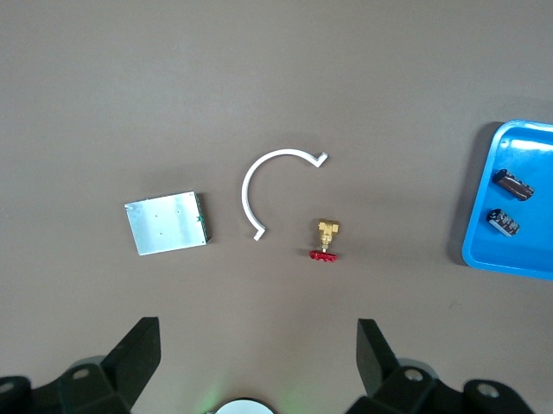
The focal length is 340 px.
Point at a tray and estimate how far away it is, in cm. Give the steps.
Location: (518, 198)
Edges: (507, 122), (507, 272)
Apparent span = 272 - 122 = 150 px
Real span ≈ 26.5 cm
Distance = focal length × real span / apparent span = 340 × 26.5 / 150 = 60.1 cm
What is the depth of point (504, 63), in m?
0.554
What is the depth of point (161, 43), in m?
0.570
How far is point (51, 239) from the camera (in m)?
0.652
